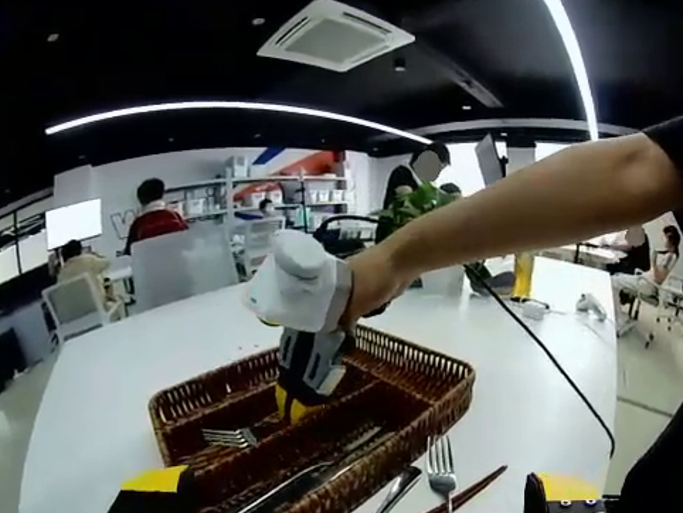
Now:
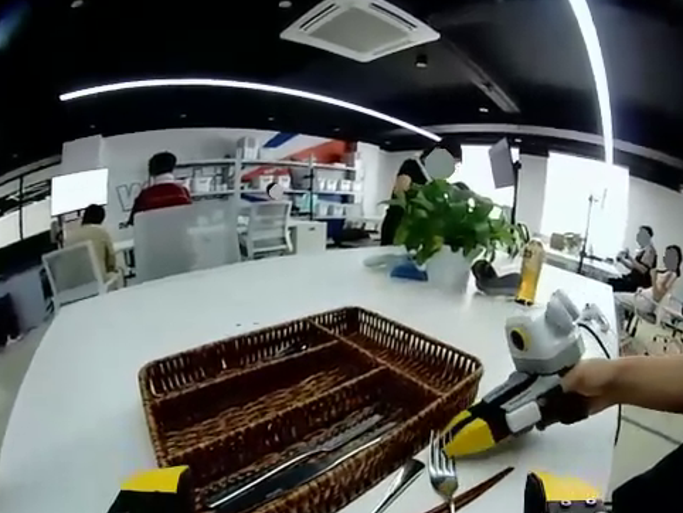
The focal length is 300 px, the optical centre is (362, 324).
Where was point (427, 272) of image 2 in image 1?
[421, 279]
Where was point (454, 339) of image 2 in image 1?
[446, 346]
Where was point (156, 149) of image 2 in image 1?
[145, 176]
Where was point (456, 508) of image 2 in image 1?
[454, 507]
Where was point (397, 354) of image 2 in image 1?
[393, 366]
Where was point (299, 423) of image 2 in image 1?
[302, 439]
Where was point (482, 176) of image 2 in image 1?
[471, 174]
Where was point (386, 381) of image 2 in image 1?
[382, 394]
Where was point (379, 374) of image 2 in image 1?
[374, 388]
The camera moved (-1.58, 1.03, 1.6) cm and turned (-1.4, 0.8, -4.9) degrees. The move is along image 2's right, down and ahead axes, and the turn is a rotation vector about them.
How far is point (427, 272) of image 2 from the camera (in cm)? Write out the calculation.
Match in image 1: (421, 279)
Lens distortion: small
With the camera's turn undone = (421, 279) rotated by (1.4, -0.8, 4.9) degrees = (421, 277)
Parallax in x = 421 - 427 = -6 px, too small to triangulate
Depth: about 88.0 cm
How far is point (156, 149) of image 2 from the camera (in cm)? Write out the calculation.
Match in image 1: (145, 176)
Lens distortion: too large to triangulate
Depth: about 300.9 cm
